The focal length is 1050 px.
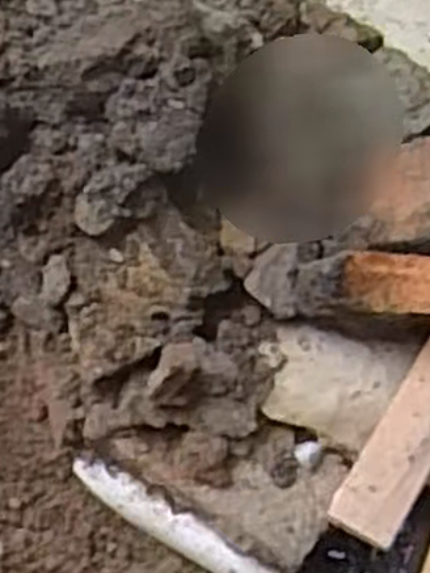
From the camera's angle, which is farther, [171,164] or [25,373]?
[25,373]

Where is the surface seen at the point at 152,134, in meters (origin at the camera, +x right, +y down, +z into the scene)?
(-0.053, -0.129, 0.884)

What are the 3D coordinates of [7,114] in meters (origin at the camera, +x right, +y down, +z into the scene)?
(-0.182, -0.151, 0.919)

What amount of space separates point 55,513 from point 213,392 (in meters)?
0.232

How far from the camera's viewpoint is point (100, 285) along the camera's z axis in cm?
93.2

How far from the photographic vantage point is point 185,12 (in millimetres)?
896

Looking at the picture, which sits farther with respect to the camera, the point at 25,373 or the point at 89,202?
the point at 25,373

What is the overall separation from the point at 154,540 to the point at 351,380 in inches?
10.10

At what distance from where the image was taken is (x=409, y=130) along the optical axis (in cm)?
100.4

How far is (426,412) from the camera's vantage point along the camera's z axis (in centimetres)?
87.9

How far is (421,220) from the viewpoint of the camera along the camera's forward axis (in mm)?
1003

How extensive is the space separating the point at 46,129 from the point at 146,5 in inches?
5.69

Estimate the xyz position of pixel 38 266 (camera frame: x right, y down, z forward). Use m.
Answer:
(-0.157, -0.019, 0.953)

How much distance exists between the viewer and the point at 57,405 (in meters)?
0.970

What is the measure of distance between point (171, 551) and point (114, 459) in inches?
4.87

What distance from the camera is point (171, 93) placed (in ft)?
2.920

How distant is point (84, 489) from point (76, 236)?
0.850 feet

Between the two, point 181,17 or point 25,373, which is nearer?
point 181,17

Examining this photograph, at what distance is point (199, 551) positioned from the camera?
1006 millimetres

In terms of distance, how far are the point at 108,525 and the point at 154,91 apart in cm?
42.0

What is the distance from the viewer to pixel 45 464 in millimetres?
1037
